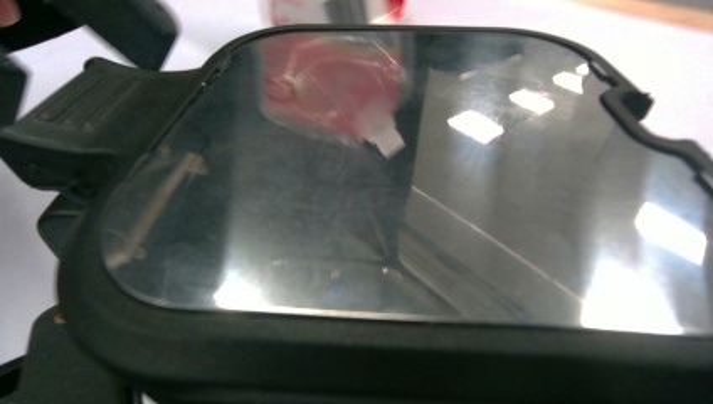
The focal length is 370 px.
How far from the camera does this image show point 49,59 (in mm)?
330

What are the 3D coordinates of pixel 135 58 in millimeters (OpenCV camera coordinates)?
(-76, -49, 124)

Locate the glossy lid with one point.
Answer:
(404, 169)

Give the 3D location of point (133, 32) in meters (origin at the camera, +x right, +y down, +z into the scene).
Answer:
(-0.073, -0.056, 0.120)

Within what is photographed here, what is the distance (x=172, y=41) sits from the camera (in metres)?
0.123

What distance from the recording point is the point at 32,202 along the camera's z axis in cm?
20.4

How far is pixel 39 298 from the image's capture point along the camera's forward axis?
6.40 inches

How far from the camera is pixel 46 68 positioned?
32.0 cm

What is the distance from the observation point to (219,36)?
12.72 inches

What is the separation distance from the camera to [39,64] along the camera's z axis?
32.5cm

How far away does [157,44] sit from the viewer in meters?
0.121
